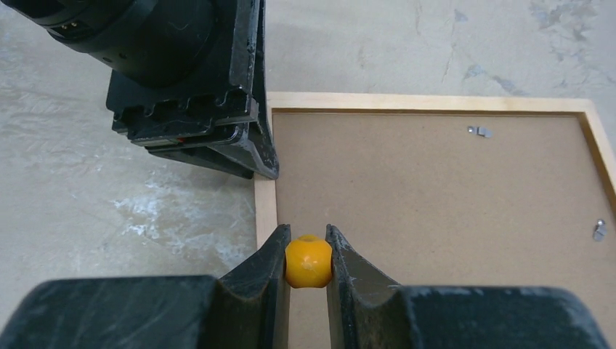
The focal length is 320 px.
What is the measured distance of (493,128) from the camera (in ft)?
0.954

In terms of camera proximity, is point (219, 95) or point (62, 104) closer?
point (219, 95)

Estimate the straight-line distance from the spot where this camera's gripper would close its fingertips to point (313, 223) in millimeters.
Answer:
87

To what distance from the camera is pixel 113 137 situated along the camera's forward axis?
237mm

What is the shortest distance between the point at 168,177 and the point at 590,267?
0.353 meters

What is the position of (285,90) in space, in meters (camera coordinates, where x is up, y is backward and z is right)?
(0.077, -0.276, -0.025)

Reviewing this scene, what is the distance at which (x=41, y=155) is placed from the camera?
0.224 metres

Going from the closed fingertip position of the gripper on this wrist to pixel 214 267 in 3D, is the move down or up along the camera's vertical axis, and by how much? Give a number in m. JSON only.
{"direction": "down", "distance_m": 0.037}

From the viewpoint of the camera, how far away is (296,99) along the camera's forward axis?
25.6 cm

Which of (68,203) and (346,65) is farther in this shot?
(346,65)

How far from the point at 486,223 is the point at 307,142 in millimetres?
162

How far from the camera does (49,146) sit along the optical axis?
0.745ft

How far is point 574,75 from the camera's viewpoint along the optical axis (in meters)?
0.346

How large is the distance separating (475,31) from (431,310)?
0.390 metres

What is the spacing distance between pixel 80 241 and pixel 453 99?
1.036 ft

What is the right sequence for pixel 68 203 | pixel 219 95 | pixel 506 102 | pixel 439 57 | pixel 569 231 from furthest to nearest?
pixel 439 57
pixel 506 102
pixel 569 231
pixel 68 203
pixel 219 95

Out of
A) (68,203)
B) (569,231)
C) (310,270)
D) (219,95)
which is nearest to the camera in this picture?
(310,270)

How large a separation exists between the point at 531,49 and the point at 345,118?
0.814ft

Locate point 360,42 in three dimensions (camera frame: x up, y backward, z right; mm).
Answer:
(133, -307, 46)

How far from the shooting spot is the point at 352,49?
0.303 metres

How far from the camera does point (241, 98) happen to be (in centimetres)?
13.7

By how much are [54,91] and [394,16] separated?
1.028ft

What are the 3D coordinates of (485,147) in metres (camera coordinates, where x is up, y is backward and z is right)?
(0.029, -0.283, 0.155)

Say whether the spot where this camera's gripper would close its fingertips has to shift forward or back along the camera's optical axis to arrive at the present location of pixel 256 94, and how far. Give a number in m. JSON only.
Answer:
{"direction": "forward", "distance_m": 0.043}

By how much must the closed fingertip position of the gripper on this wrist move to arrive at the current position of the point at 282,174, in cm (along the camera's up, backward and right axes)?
(3.0, -9.4, -2.2)

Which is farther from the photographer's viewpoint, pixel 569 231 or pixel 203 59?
pixel 569 231

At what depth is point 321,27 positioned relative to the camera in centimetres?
30.4
